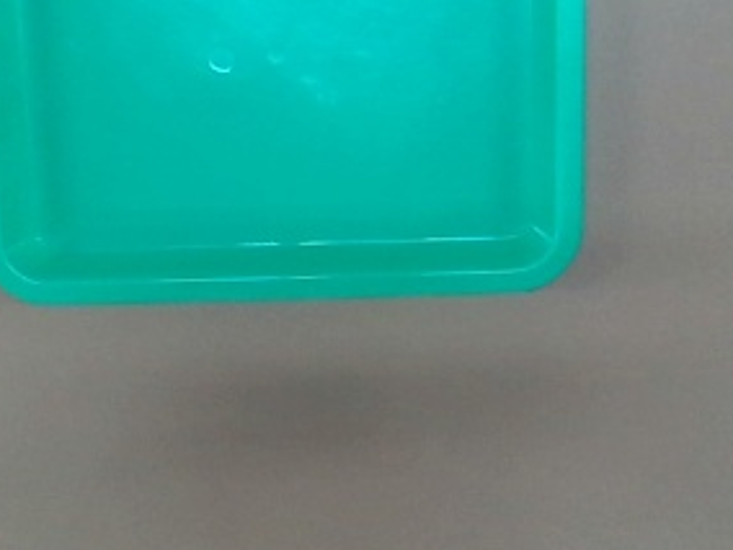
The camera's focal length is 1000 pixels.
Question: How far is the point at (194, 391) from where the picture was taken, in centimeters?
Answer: 60.9 cm

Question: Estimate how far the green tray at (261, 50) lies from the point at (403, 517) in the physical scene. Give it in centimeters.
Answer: 29.8 cm

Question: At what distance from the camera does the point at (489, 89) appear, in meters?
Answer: 0.555 m

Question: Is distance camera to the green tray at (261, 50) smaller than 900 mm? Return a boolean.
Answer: True

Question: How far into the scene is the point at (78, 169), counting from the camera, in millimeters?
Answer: 570 mm

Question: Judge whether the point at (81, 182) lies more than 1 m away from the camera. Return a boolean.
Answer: False

